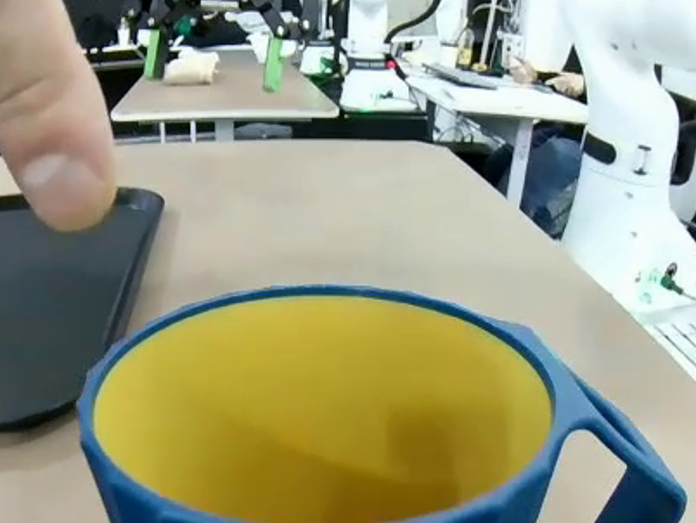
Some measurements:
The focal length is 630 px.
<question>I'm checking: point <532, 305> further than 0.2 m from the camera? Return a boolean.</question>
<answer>true</answer>
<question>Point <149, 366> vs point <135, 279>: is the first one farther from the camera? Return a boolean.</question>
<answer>false</answer>
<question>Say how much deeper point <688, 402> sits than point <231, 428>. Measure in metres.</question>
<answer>0.186 m</answer>
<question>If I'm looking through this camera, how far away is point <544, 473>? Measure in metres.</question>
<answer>0.075 m</answer>
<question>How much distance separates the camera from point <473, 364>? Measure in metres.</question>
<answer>0.113 m</answer>
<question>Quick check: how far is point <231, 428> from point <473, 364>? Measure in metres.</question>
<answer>0.050 m</answer>
